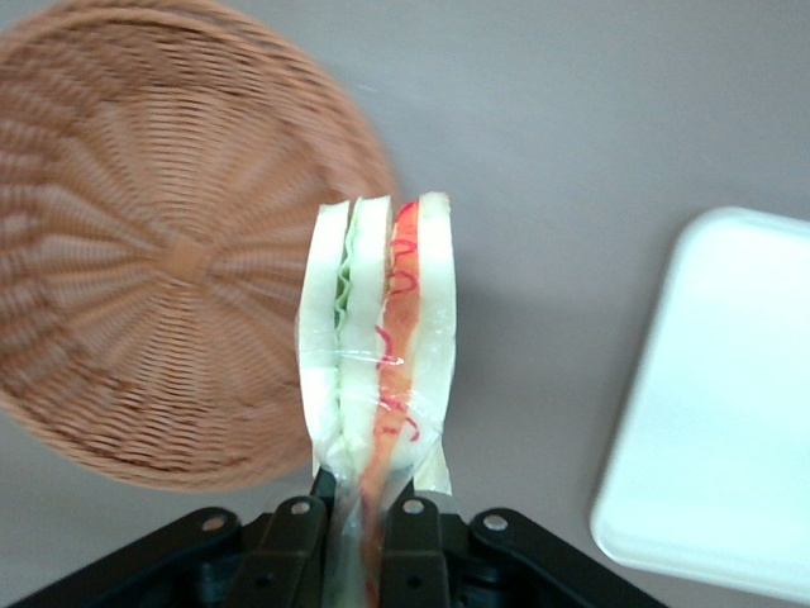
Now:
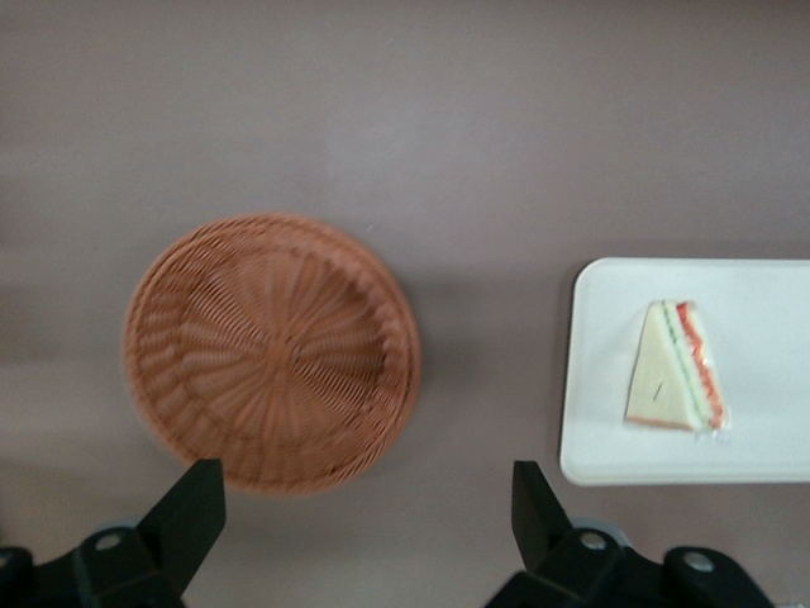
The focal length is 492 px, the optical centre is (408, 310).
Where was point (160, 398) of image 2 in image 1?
out of view
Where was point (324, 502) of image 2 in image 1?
[224, 505]
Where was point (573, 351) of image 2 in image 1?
[650, 354]
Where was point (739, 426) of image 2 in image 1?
out of view
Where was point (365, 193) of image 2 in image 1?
[369, 29]
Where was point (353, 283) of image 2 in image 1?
[322, 168]
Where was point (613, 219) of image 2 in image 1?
[761, 152]
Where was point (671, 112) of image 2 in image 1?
out of view
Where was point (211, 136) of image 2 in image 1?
out of view
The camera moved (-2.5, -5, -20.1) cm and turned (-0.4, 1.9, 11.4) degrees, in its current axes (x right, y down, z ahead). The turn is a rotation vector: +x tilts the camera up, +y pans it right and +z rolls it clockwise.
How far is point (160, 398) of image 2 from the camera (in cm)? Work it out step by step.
Match in image 1: out of view, so can't triangulate
Depth ≈ 50.3 cm
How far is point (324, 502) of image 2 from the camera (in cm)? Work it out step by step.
Match in image 1: (224, 505)
Lens distortion: small
With the camera's turn undone = (224, 505) rotated by (0.4, -1.9, -11.4) degrees = (248, 538)
Disparity in x = 248 − 324 = -76 px
Pixels from centre = 248 − 408 = -160 px
Depth = (focal length × move right − pixels from centre × move ahead) ÷ disparity = (492 × (-2.5) − (-160) × (-20.1)) ÷ (-76) = (-1230 − 3216) ÷ (-76) = -4446 ÷ (-76) = 58.5 cm
